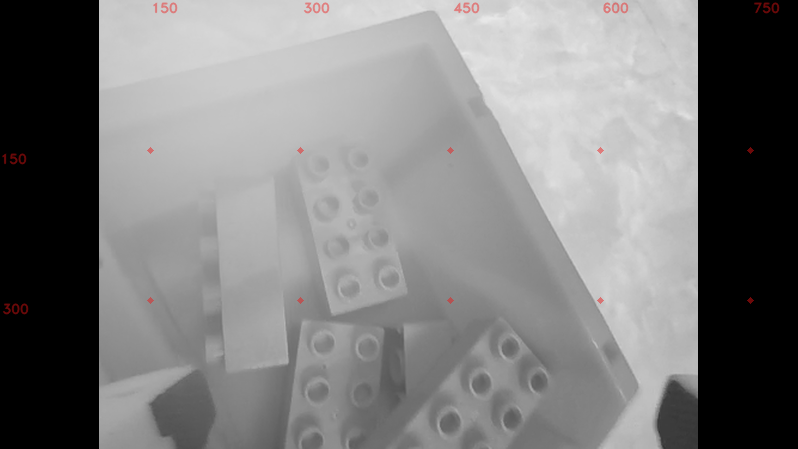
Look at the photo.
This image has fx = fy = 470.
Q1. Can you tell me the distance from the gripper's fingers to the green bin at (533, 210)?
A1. Roughly 3.0 inches.

